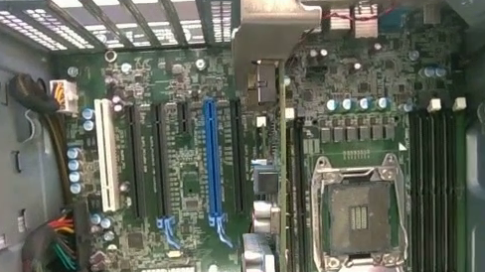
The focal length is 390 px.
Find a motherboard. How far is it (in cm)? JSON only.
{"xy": [175, 155], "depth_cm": 31.2}
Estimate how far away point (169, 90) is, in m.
0.309
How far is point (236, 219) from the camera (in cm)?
31.7
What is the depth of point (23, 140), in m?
0.260
